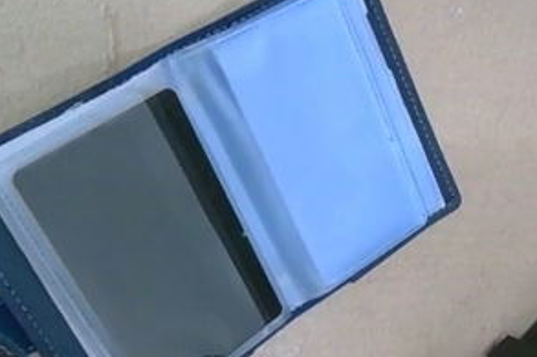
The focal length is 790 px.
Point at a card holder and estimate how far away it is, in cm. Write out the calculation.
Location: (178, 207)
Edges: (120, 73), (258, 344)
Apparent span = sqrt((258 - 120)**2 + (344 - 73)**2) = 304 px
Real span ~ 9.8 cm
Depth = focal length * real span / apparent span = 790 * 9.8 / 304 = 25.5 cm
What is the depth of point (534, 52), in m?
0.332
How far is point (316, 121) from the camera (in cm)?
26.8
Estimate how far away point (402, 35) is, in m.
0.294
